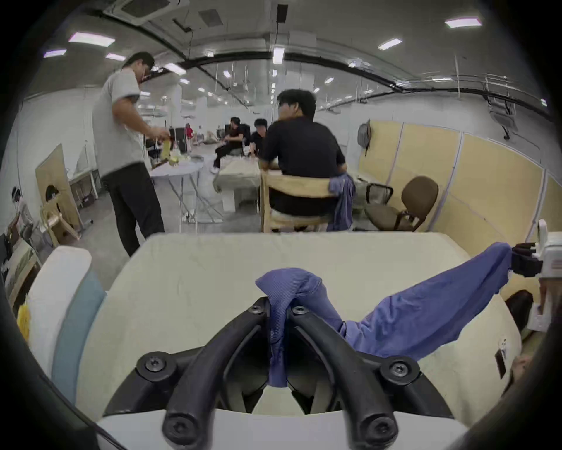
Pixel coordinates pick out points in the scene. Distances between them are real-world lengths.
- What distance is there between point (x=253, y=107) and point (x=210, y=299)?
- 7.31 meters
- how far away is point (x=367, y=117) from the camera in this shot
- 2.44 meters
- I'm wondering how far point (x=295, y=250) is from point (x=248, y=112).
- 7.09 meters
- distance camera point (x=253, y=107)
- 5.65 meters
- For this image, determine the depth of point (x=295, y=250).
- 0.68 meters
